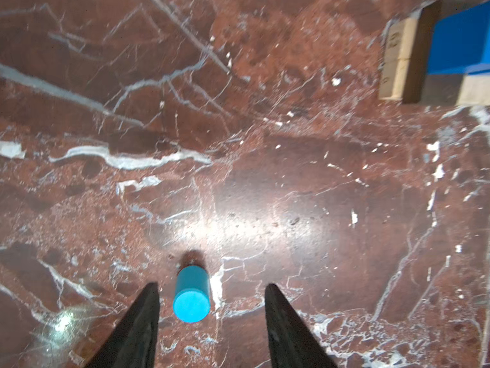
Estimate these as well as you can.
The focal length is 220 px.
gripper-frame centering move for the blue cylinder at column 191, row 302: 1.7 centimetres to the left, 7.4 centimetres down
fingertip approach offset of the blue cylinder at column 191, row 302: 5.0 centimetres
